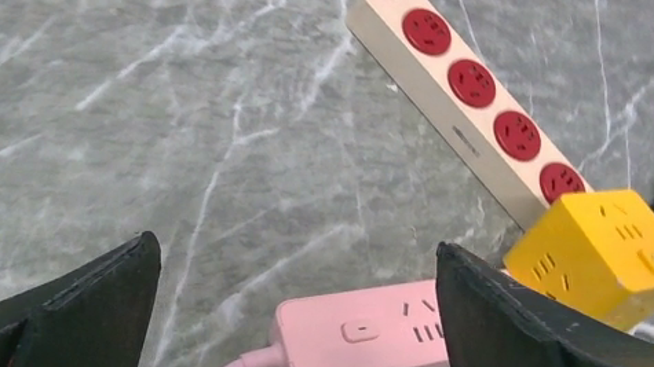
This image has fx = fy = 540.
To place the yellow plug at [599, 253] at the pink power strip at [349, 342], the robot would have to move it horizontally to the left in the image.
The vertical direction in the picture that takes the yellow plug at [599, 253] to the pink power strip at [349, 342] is down.
